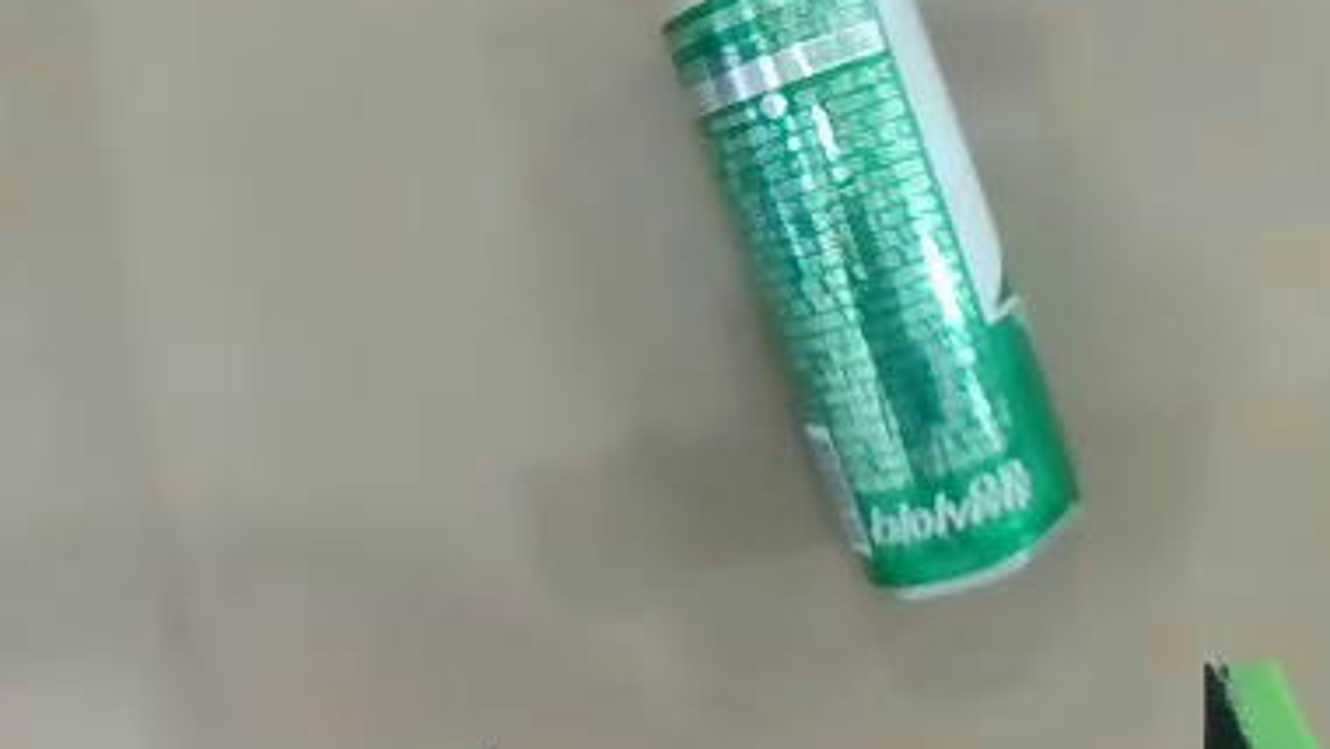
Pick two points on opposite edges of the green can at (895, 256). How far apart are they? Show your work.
Real size ~ 5.1 cm
Endpoints: (761, 304), (992, 222)
Size in the image = sqrt((992 - 761)**2 + (304 - 222)**2) = 245 px
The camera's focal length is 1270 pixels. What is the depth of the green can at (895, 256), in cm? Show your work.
Depth = focal length * real size / size in the image = 1270 * 5.1 / 245 = 26.4 cm
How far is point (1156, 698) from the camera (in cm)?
32.2
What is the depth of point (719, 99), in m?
0.248
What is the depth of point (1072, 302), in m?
0.305
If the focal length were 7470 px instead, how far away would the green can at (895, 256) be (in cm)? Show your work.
Depth = focal length * real size / size in the image = 7470 * 5.1 / 245 = 155.5 cm
